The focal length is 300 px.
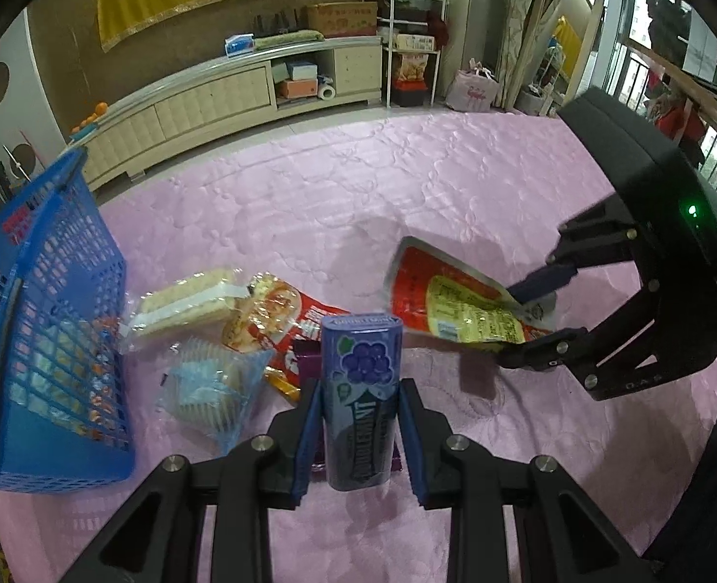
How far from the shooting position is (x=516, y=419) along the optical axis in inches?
5.57

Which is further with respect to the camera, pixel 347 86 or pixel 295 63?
pixel 347 86

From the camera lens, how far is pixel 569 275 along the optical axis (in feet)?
0.472

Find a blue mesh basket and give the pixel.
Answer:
[50,331]

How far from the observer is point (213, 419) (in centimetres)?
12.8

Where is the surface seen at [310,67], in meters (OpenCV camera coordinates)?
(-0.218, -1.037, 1.086)

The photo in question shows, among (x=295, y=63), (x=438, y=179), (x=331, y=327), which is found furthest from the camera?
(x=295, y=63)

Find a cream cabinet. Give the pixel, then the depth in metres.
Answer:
(216, 101), 1.008 metres

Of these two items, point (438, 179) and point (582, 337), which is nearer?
point (582, 337)

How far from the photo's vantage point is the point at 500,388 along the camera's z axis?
15.2 centimetres

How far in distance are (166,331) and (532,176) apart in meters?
0.384

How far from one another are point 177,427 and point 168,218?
19.4cm

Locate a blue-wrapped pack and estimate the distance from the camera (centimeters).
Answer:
(216, 390), 13.3 centimeters

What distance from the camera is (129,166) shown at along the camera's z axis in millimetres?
990

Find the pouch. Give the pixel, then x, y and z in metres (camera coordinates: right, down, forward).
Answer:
[455,302], at (0.054, 0.006, 0.160)

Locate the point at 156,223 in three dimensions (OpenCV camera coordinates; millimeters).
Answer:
(-193, -68, 234)

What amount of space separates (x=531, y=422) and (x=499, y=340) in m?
0.055

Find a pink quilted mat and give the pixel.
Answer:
(402, 190)

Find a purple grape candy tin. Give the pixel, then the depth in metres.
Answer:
(361, 395), 0.097 metres

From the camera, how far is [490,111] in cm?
135.1

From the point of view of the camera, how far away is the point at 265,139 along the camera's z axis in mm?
1143

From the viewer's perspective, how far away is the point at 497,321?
0.157 m

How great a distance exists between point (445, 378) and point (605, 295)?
0.176m
